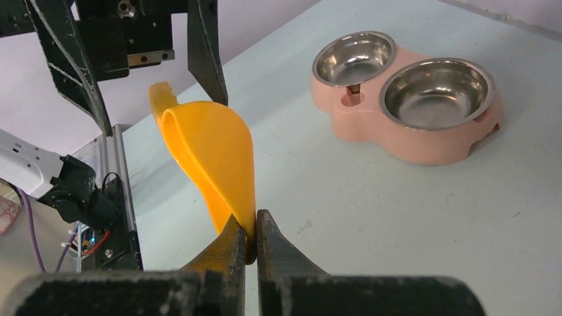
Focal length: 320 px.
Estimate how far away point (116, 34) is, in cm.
25.3
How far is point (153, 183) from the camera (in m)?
0.63
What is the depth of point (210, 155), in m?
0.14
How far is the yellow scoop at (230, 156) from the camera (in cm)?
16.2
